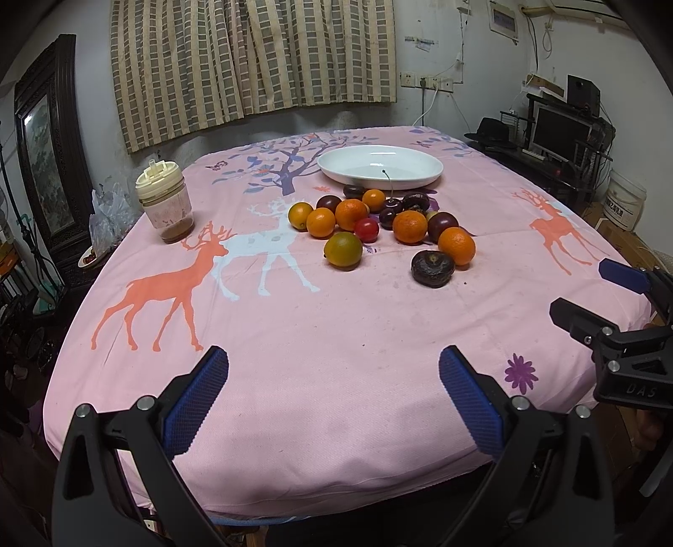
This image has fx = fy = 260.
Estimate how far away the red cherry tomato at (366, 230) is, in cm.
33.0
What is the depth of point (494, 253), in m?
0.285
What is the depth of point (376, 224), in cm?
31.4
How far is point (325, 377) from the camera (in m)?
0.185
